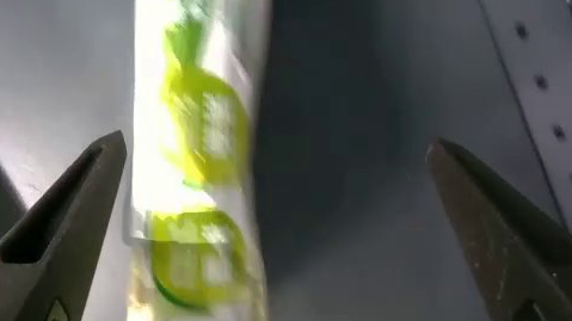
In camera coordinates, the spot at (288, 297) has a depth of 0.188 metres.
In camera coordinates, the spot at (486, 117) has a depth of 0.200 metres.
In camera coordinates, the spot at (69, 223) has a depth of 0.081 metres.
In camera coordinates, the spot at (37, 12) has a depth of 0.146 metres.
